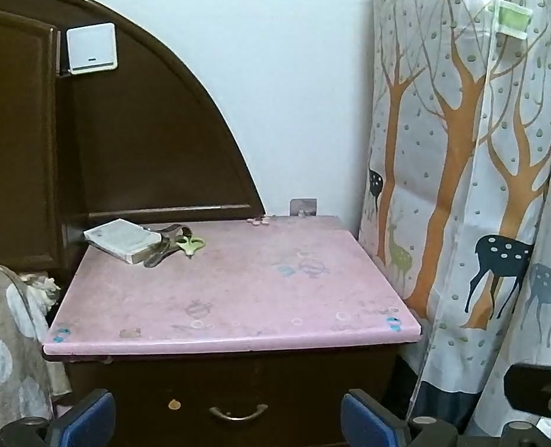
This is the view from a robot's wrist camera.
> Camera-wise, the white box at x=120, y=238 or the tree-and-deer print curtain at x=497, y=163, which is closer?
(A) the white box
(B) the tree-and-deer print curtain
(B) the tree-and-deer print curtain
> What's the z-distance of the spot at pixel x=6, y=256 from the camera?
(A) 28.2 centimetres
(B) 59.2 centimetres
(B) 59.2 centimetres
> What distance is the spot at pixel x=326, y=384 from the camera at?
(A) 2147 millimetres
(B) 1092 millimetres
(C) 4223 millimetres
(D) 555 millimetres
(D) 555 millimetres
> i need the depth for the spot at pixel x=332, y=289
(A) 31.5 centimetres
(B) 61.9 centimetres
(B) 61.9 centimetres
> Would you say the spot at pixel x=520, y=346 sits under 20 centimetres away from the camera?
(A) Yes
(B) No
(B) No
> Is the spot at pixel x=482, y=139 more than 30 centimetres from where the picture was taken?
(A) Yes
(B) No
(A) Yes
